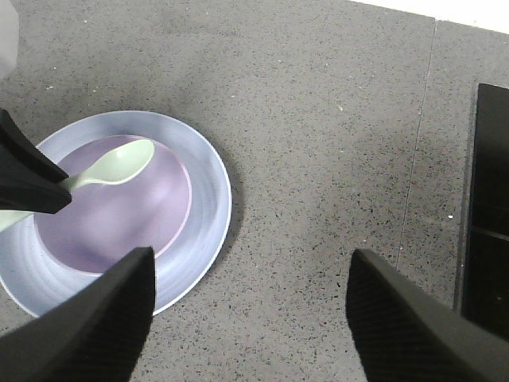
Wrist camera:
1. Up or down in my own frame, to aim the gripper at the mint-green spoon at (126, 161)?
You'd move down.
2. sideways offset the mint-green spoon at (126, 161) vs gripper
Just about 10.0 cm left.
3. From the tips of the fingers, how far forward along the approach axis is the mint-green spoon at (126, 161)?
Still 19.9 cm.
